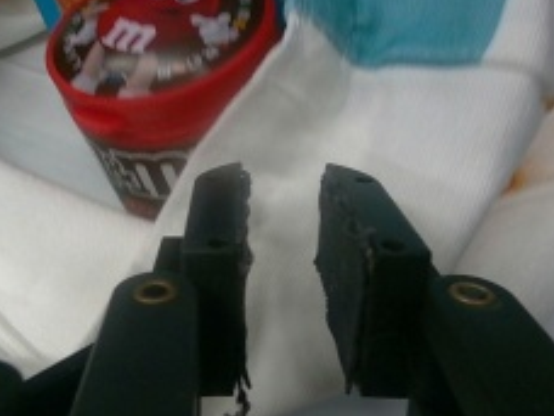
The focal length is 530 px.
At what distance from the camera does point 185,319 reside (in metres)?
0.066

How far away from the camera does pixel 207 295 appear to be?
0.076 meters

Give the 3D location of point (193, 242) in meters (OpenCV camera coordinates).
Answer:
(-0.012, 0.005, 0.077)

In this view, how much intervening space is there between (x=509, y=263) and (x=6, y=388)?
92 millimetres

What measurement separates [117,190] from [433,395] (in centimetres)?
11.0

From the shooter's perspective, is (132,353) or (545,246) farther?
(545,246)

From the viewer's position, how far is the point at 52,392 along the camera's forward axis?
0.208 feet

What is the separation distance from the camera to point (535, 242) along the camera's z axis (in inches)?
4.78

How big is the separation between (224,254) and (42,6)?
0.732 feet

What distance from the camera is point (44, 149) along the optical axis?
223 mm

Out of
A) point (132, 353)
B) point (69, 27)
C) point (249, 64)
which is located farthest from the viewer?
point (69, 27)

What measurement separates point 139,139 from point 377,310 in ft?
0.247

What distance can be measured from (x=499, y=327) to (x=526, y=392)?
0.011 m

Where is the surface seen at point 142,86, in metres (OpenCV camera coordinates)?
(-0.032, -0.029, 0.122)

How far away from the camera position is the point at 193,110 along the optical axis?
0.123 m

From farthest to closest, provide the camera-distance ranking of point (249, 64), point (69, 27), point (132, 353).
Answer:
point (69, 27) > point (249, 64) > point (132, 353)

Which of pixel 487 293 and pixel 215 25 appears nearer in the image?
pixel 487 293

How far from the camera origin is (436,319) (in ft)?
0.240

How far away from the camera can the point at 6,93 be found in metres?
0.249

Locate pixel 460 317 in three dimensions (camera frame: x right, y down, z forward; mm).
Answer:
(23, 14, 71)

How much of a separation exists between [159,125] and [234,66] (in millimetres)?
23

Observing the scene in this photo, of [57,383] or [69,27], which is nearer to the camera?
[57,383]

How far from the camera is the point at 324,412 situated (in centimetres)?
15.1
